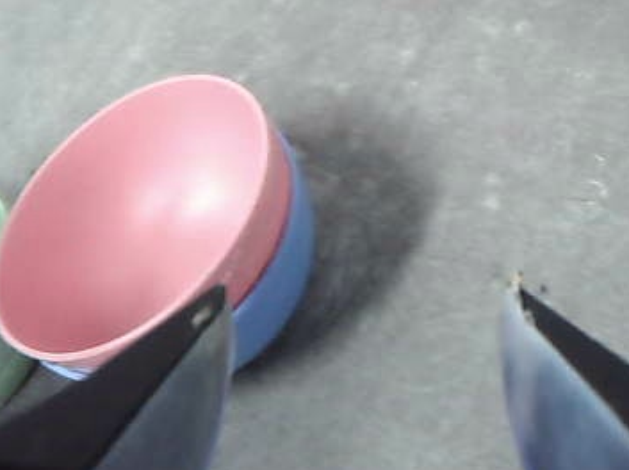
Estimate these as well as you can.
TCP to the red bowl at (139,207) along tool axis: 11.1 inches
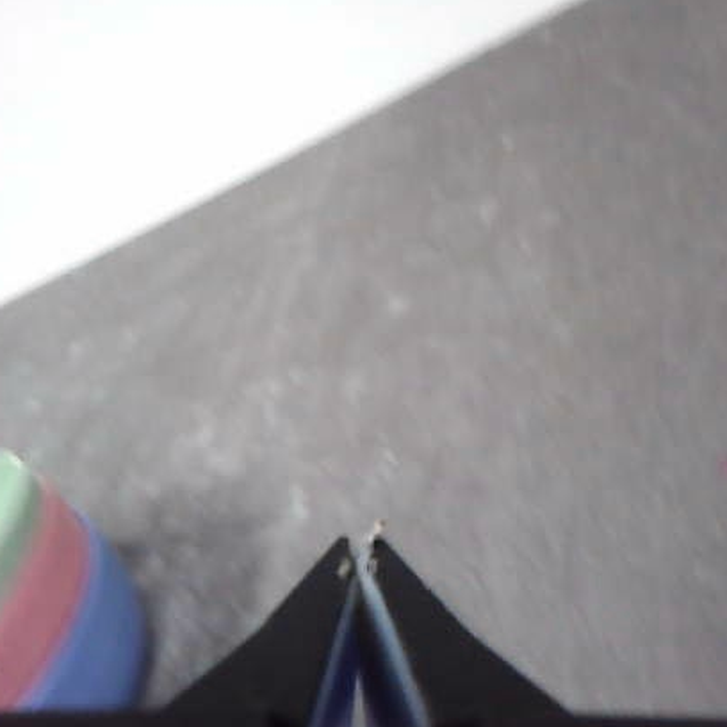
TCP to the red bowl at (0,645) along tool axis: 5.0 inches
